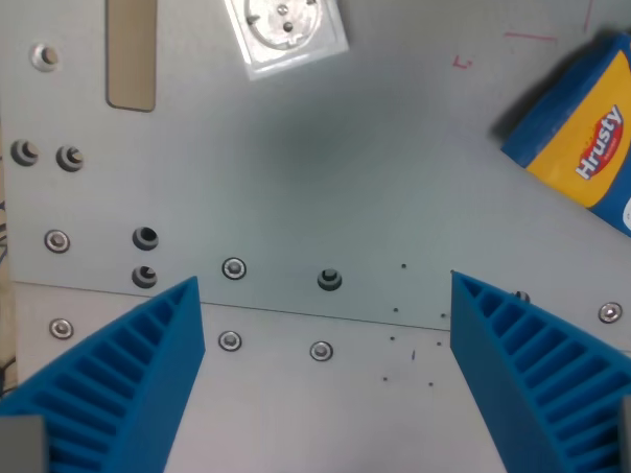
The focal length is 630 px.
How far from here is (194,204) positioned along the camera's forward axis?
17.42 inches

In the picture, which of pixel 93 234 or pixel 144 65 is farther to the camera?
pixel 93 234

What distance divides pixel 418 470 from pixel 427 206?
22.7 centimetres

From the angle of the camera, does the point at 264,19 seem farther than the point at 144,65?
No

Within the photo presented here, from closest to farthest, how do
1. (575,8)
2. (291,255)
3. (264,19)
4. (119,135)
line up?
1. (264,19)
2. (575,8)
3. (119,135)
4. (291,255)

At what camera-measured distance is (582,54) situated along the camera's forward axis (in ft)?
1.327

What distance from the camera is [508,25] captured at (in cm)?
39.8

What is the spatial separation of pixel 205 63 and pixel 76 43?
0.267 ft

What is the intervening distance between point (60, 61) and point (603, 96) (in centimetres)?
33.9

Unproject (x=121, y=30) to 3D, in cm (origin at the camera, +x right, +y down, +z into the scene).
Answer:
(-12.2, -12.9, 40.3)

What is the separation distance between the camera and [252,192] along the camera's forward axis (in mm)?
439

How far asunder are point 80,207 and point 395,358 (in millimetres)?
256

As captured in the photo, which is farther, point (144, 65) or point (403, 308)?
point (403, 308)

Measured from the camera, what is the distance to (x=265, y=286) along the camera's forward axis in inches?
18.28

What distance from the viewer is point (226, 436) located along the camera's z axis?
510 millimetres

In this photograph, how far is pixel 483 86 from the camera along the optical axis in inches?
16.22

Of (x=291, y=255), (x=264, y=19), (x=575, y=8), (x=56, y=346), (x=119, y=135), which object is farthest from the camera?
(x=56, y=346)

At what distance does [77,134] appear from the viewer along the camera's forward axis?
426mm

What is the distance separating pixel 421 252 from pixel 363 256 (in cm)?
4.2

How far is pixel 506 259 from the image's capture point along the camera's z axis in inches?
17.97

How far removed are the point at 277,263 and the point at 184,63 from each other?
151 mm

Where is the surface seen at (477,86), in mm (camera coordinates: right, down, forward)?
(105, -98, 412)

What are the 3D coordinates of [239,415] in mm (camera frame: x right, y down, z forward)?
(-60, 142, 503)
